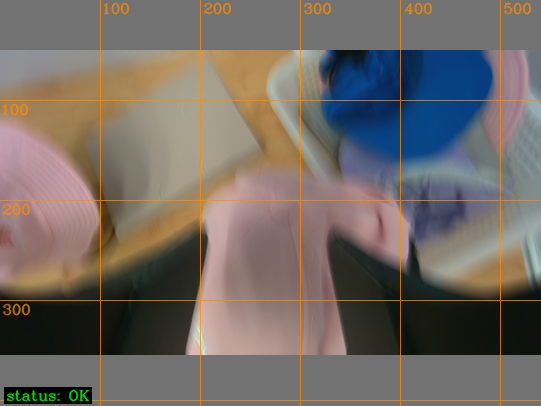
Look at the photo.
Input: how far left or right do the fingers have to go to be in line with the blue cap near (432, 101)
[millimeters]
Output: right 226
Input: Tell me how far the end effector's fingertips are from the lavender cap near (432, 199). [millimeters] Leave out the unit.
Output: 321
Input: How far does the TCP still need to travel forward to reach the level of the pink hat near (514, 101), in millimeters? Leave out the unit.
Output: 217
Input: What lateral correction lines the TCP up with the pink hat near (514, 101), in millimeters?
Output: right 296
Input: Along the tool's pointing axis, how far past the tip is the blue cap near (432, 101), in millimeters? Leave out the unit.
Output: 259
